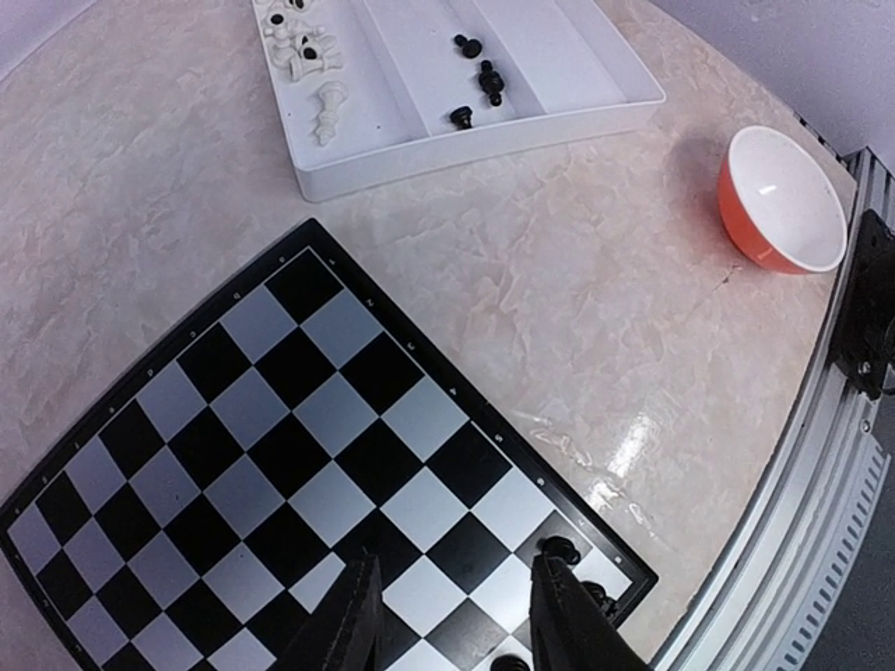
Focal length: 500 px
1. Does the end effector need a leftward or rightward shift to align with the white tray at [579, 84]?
right
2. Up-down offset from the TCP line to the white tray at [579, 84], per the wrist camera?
11.3 centimeters up
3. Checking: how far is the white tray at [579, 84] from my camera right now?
34.4 centimeters
